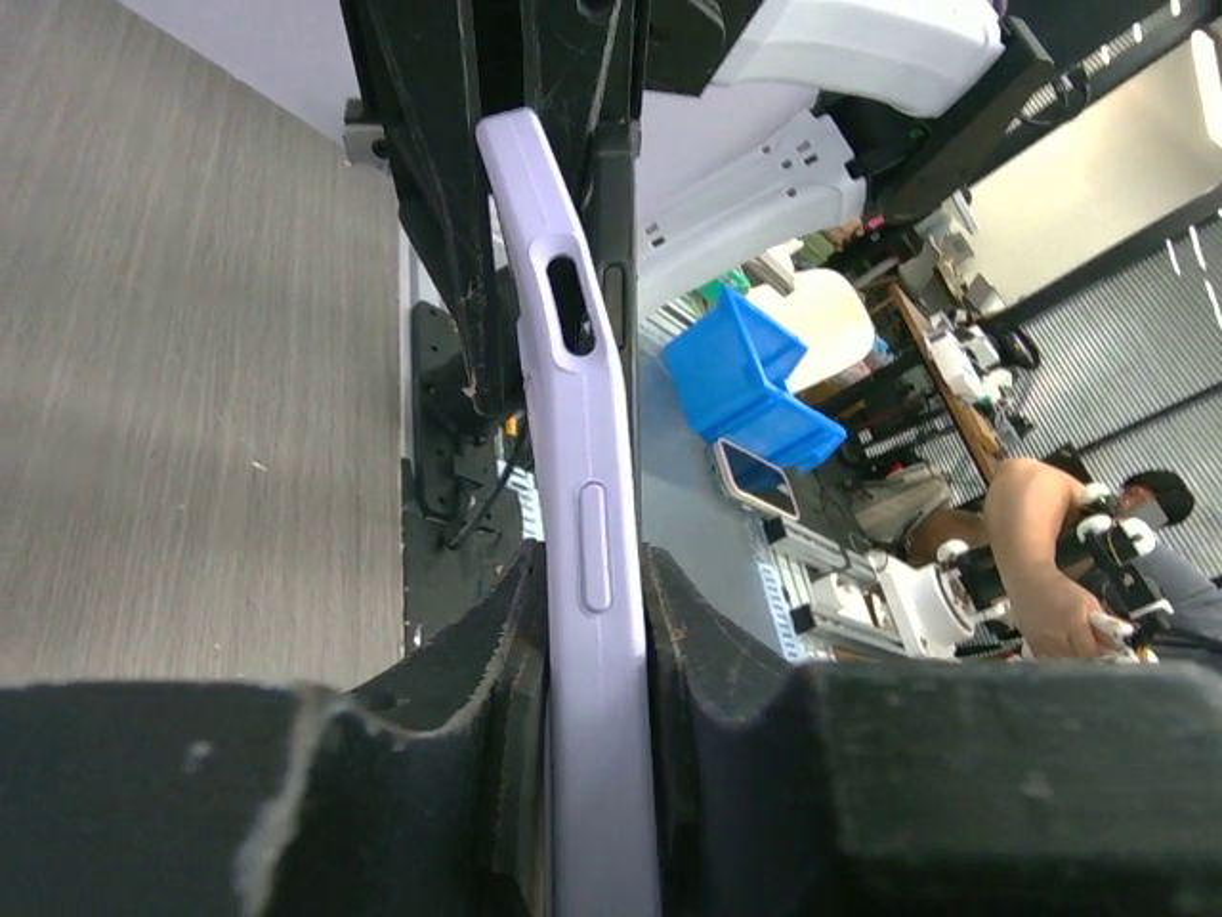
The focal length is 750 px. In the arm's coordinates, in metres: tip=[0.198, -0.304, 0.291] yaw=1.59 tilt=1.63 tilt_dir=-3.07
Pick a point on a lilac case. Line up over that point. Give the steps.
Lilac case: at (600, 801)
Spot straight below the gripper: (114, 866)
Offset right in the picture ≈ -0.018 m, after correcting for the viewing angle (in raw pixels, the point is right of the landing spot)
Offset up in the picture ≈ -0.058 m, after correcting for the viewing angle (in raw pixels, the point is above the landing spot)
Picture right, in the arm's axes = (cos(yaw), sin(yaw)) = (cos(1.59), sin(1.59)) = (-0.019, 1.000)
Picture up, in the arm's axes = (-sin(yaw), cos(yaw)) = (-1.000, -0.019)
Move = offset right · picture right + offset up · picture up = -0.018 · (-0.019, 1.000) + (-0.058) · (-1.000, -0.019) = (0.058, -0.017) m
Goal = tip + move = (0.198, -0.304) + (0.058, -0.017) = (0.256, -0.321) m
Distance to move = √(0.058² + (-0.017)²) = 0.060 m
Lined up already (within 0.02 m)? 0.060 ≥ 0.02, so no
